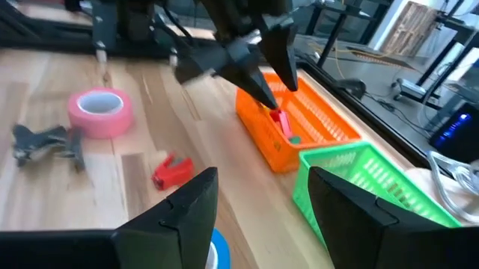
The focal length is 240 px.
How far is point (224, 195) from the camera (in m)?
0.24
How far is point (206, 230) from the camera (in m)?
0.08
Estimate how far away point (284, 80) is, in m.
0.29
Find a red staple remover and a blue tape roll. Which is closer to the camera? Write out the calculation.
Red staple remover: pixel (174, 171), depth ≈ 22.5 cm
Blue tape roll: pixel (218, 240), depth ≈ 17.5 cm
Depths: 17.5 < 22.5
Answer: blue tape roll
